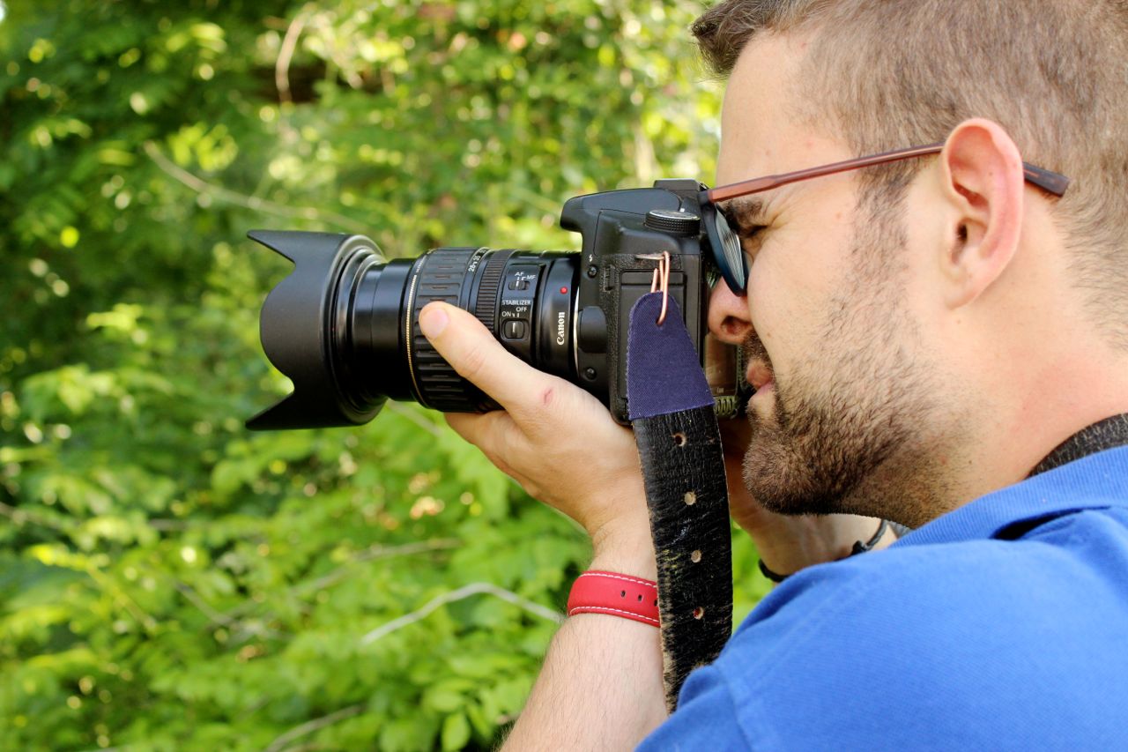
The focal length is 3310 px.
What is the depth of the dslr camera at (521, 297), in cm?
147.2
